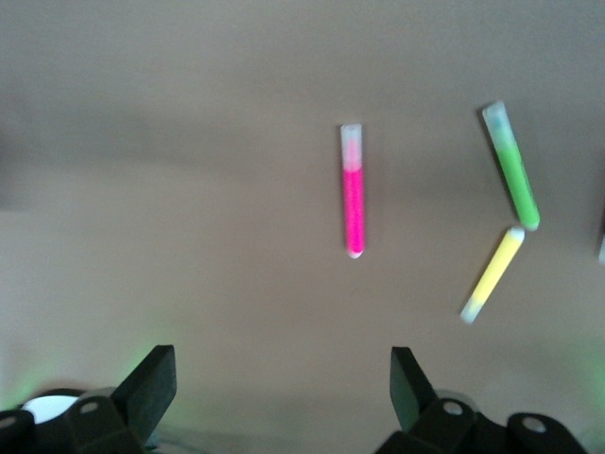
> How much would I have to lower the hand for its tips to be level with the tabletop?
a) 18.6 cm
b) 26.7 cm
a) 18.6 cm
